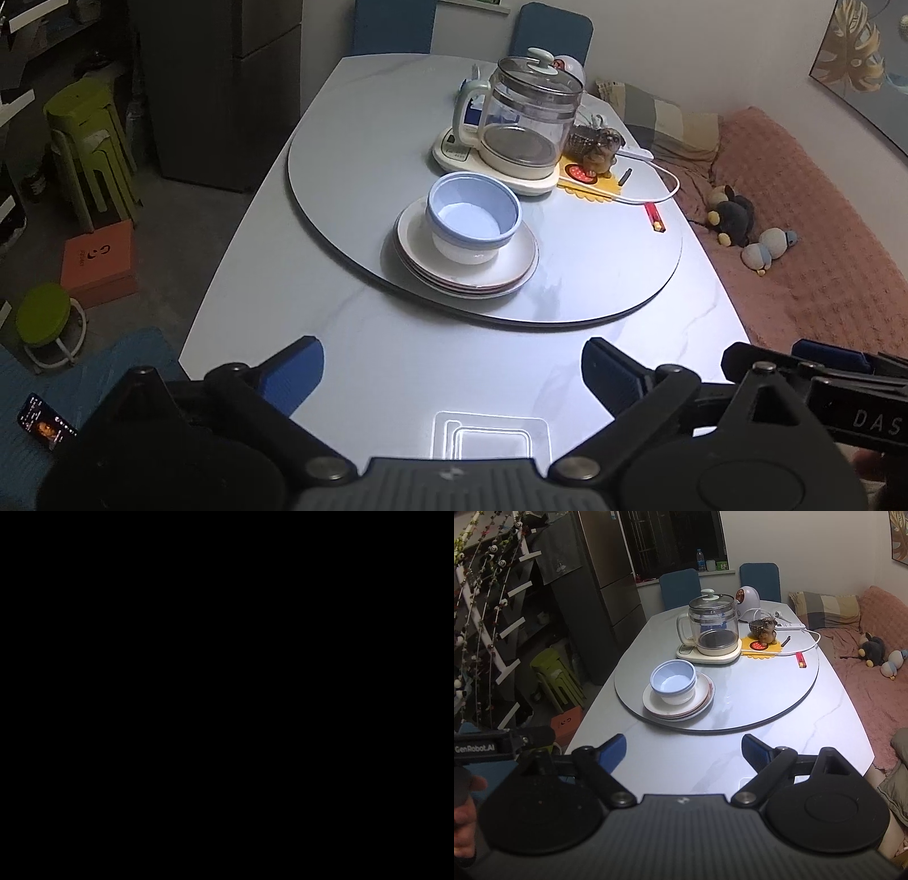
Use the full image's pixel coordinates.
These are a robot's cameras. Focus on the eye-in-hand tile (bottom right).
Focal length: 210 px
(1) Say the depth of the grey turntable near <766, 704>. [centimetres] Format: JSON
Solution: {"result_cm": 52.9}
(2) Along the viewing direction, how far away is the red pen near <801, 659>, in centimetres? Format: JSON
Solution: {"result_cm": 64.0}
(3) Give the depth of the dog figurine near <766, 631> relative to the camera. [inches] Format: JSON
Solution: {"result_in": 27.8}
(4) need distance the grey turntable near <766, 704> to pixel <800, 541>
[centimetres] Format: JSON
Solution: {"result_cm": 174.6}
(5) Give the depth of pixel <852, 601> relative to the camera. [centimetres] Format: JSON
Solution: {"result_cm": 137.0}
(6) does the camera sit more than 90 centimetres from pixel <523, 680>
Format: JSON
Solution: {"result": true}
